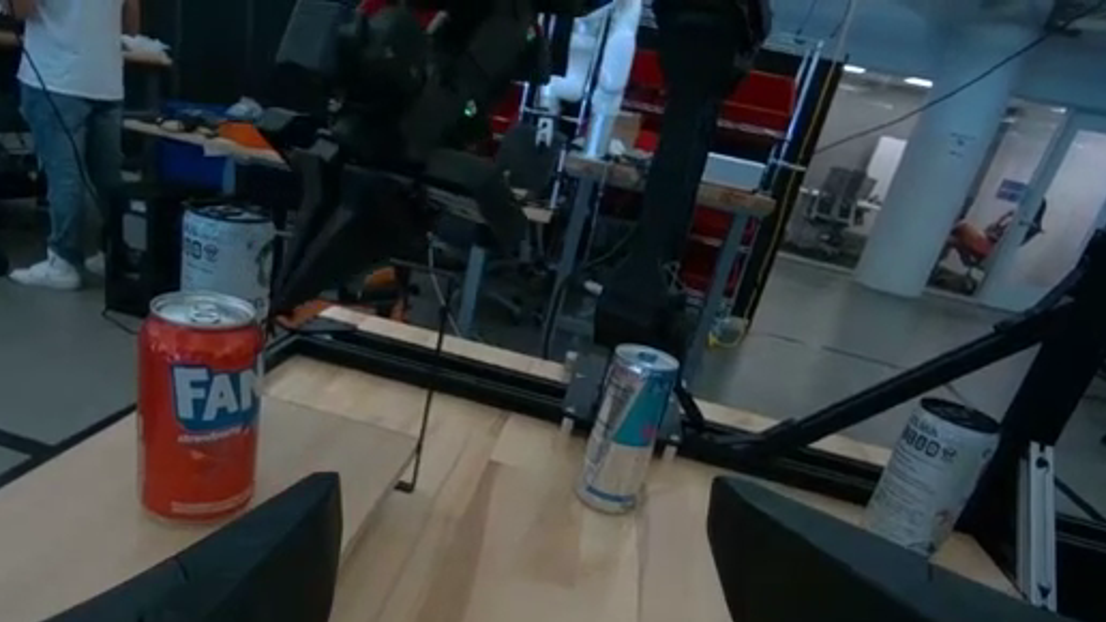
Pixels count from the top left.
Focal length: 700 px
- If the robot shifts sideways to the camera's left, does it go toward or away from the red can at column 202, row 339?
- Toward.
- With pixel x increasing to the right, is the red can at column 202, row 339's x-coordinate minus the image centre's x negative or positive?
- Negative.
- Turn the image a quarter turn counterclockwise. Which of the red can at column 202, row 339 or the white can at column 950, row 438 would then be further right?
- The white can.
